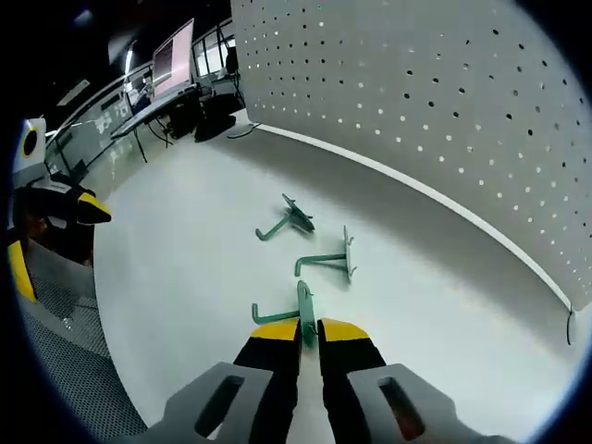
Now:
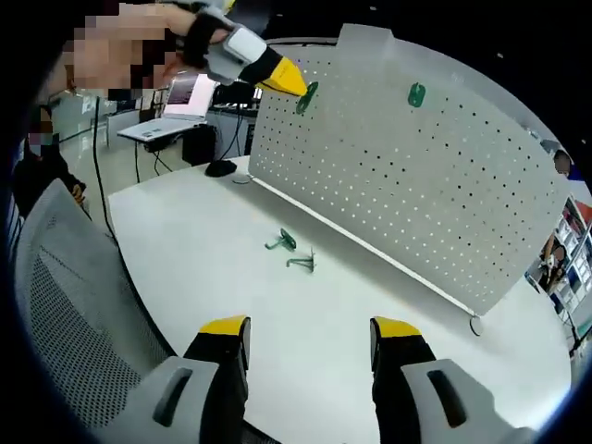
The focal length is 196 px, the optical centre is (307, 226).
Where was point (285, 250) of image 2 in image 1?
[295, 236]
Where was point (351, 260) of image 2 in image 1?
[425, 238]
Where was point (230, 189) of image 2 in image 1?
[226, 149]
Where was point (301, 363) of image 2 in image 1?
out of view
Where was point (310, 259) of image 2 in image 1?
[342, 254]
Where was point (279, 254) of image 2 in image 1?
[283, 248]
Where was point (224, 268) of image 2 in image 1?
[187, 290]
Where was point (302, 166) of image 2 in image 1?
[313, 84]
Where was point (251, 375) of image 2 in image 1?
out of view
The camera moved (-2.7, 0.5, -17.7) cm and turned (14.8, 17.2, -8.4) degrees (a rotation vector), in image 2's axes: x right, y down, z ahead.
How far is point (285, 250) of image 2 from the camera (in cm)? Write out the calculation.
Match in image 1: (295, 236)
Lens distortion: small
With the camera's turn undone = (295, 236) rotated by (-14.8, -17.2, 8.4) degrees = (225, 285)
Shift in x = 225 − 285 = -60 px
Pixels from centre = 225 − 307 = -82 px
Depth = (focal length × move right − pixels from centre × move ahead) ÷ shift = (196 × (-2.7) − (-82) × (-17.7)) ÷ (-60) = (-529.2 − 1451.4) ÷ (-60) = -1980.6 ÷ (-60) = 33.0 cm
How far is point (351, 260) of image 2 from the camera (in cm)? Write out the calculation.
Match in image 1: (425, 238)
Lens distortion: too large to triangulate
Depth by eye ≈ 35.3 cm
